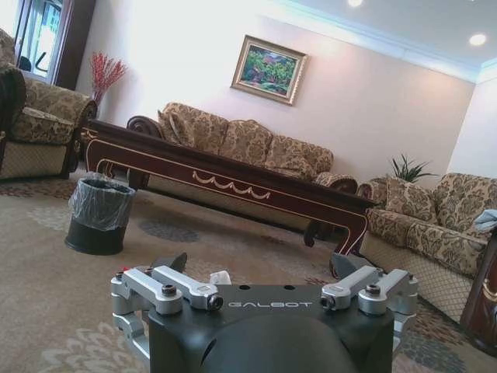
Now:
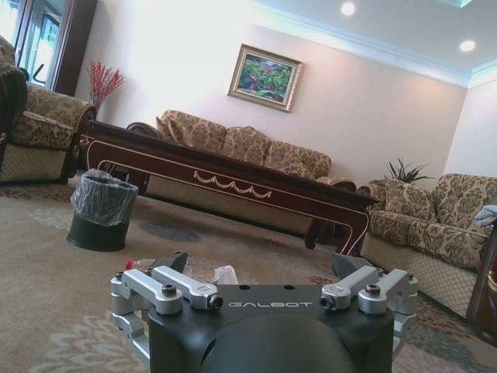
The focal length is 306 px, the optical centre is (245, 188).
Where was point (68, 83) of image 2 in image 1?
[70, 73]
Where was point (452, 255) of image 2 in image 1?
[449, 260]
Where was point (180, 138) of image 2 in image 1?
[181, 132]
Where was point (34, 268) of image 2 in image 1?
[31, 276]
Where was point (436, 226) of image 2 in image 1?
[435, 230]
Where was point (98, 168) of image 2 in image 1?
[97, 167]
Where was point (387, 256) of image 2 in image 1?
[385, 257]
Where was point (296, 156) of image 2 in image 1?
[298, 151]
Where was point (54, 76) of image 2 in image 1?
[56, 66]
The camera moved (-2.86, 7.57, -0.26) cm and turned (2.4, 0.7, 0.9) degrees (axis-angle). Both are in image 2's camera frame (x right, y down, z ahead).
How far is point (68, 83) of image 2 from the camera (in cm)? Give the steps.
In image 1: (70, 73)
Lens distortion: small
With the camera's turn undone = (70, 73) rotated by (-2.4, -0.7, -0.9) degrees = (66, 89)
Parallax in y = 89 - 83 = 6 px, too small to triangulate
Depth ≈ 344.2 cm
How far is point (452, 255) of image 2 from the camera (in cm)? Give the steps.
In image 1: (449, 260)
Lens distortion: small
With the camera's turn undone = (449, 260) rotated by (-2.4, -0.7, -0.9) degrees = (447, 270)
Parallax in y = 270 - 255 = 15 px
Pixels from centre = 270 - 188 = 82 px
Depth = (focal length × move down - pixels from centre × move ahead) / parallax = (306 × 7.57 - 82 × (-0.26)) / 15 = (2316.42 - (-21.32)) / 15 = 2337.74 / 15 = 155.8 cm
